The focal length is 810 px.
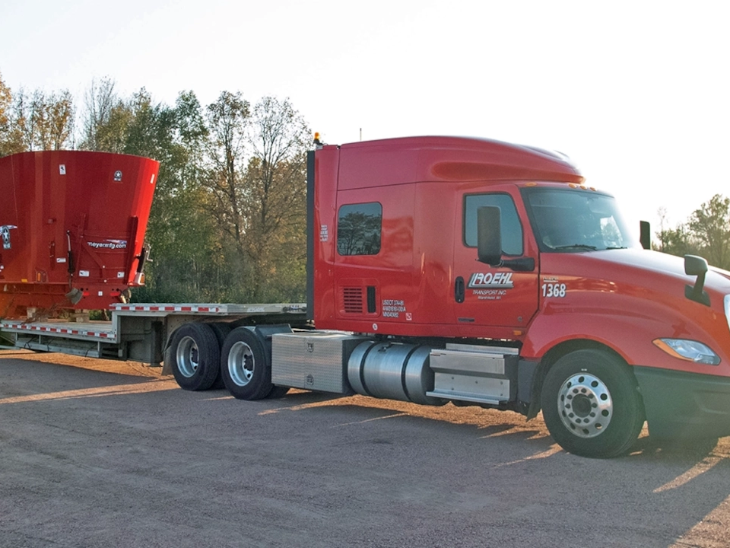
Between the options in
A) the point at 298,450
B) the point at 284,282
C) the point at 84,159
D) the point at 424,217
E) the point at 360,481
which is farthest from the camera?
the point at 284,282

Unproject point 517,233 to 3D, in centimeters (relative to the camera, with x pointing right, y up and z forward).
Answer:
(168, 45, 896)

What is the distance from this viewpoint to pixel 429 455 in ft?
27.0

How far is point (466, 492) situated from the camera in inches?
265

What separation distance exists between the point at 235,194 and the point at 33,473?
32113mm

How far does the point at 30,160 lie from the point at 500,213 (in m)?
11.2

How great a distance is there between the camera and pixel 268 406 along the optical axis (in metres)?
11.5

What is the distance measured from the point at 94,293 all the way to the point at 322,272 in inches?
294

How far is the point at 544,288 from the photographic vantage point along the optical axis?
28.5ft

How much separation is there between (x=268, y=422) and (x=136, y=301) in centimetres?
1641

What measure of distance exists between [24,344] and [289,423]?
934 cm

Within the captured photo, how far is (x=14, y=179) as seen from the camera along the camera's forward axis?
16574mm

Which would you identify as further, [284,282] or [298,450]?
[284,282]

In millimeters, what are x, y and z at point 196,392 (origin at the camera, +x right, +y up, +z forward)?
(-2676, -1878, 12834)

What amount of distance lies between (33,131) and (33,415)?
125 ft

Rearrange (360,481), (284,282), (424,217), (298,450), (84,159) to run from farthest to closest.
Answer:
(284,282) → (84,159) → (424,217) → (298,450) → (360,481)

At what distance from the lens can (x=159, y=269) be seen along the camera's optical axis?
40.0 meters

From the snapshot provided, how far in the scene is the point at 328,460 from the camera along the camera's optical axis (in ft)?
25.9

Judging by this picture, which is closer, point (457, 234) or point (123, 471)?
point (123, 471)

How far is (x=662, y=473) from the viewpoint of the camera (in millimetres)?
7482

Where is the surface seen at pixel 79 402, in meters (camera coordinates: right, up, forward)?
(-4.10, -1.84, 11.58)

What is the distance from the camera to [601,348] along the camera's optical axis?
816 cm
